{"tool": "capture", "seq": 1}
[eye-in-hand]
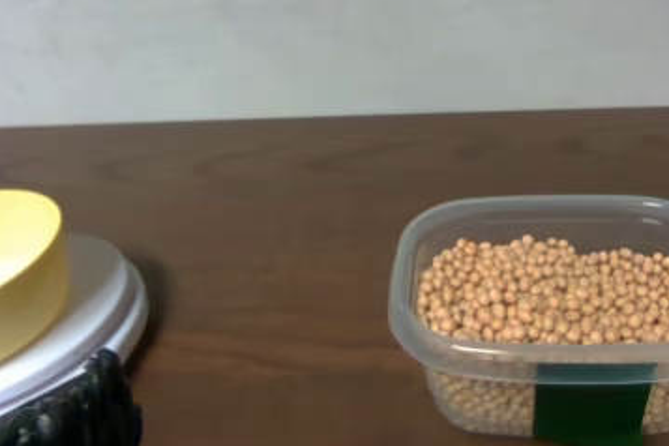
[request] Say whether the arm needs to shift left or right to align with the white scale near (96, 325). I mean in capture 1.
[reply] Left.
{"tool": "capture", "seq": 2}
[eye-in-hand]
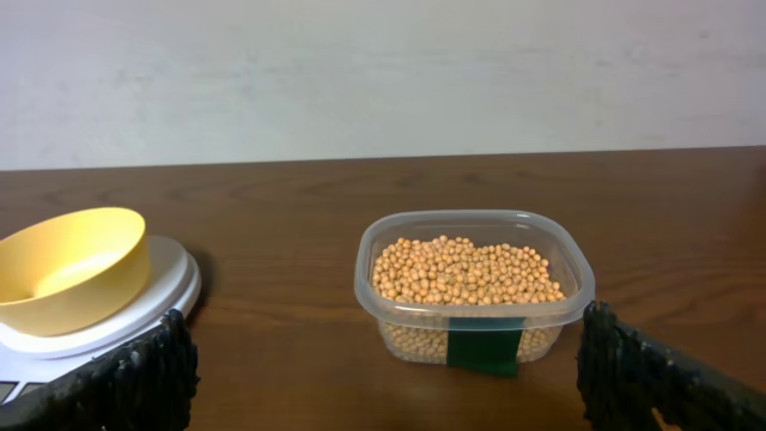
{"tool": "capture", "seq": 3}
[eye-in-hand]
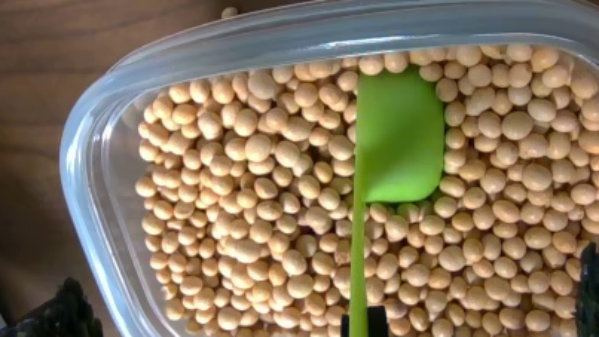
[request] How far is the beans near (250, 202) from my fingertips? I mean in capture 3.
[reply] 5.7cm.
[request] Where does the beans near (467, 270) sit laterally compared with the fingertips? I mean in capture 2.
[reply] Right by 6.5cm.
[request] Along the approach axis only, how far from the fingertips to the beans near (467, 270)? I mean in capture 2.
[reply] 17.6cm.
